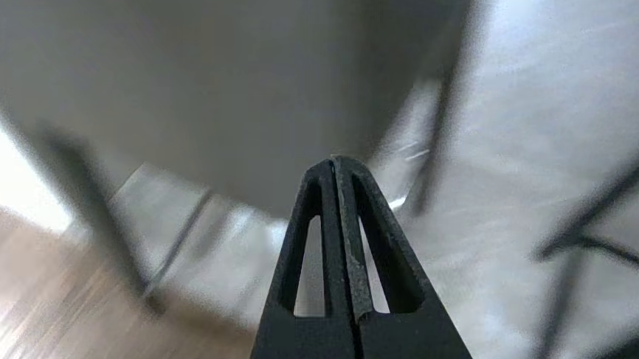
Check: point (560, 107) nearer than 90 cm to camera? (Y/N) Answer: N.
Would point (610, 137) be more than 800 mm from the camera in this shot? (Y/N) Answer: Y.
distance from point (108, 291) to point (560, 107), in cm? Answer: 110.9 cm.
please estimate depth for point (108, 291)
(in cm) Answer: 91.0 cm.
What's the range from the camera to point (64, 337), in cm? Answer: 85.7 cm.
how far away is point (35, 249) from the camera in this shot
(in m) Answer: 0.971 m.
